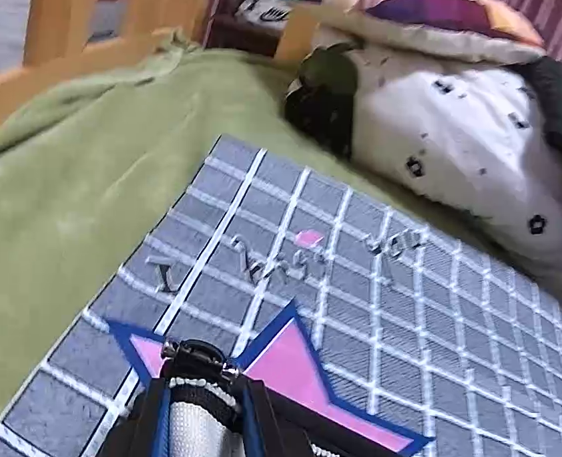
I want to know how far the spot at (324, 131) is from the spot at (336, 51). Report lengths in inches. Roughly is fine.
=> 5 in
quick q: the spot at (54, 176) farther from cam than the spot at (314, 395)?
=> Yes
Give me the depth of the spot at (324, 131). Report lengths in inches. Roughly is fine.
=> 22 in
